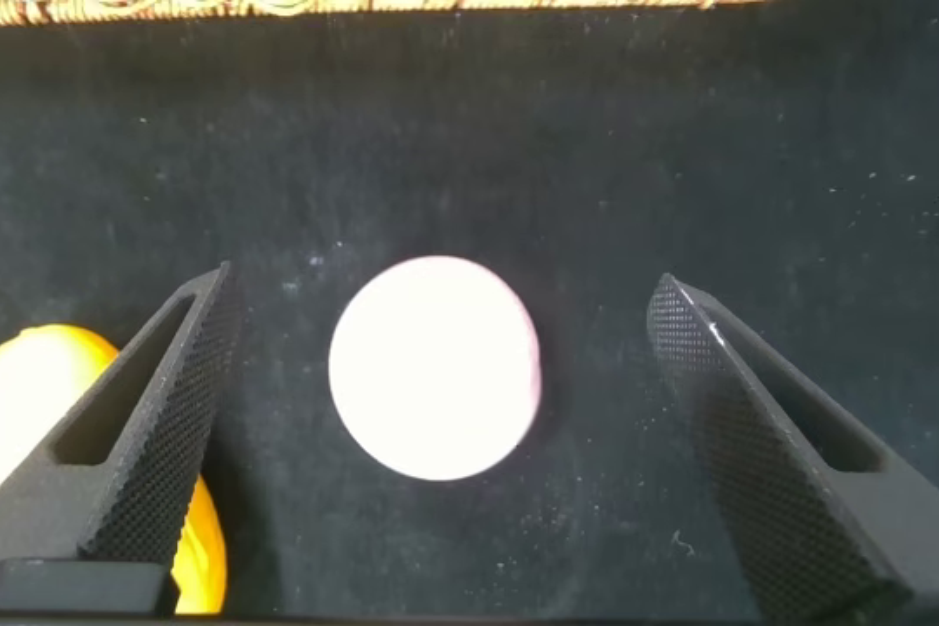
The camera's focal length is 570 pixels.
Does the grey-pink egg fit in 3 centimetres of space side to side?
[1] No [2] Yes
1
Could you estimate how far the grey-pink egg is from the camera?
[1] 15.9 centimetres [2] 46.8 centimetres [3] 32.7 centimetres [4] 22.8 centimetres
1
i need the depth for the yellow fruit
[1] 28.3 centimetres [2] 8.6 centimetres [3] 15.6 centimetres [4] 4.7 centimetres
3
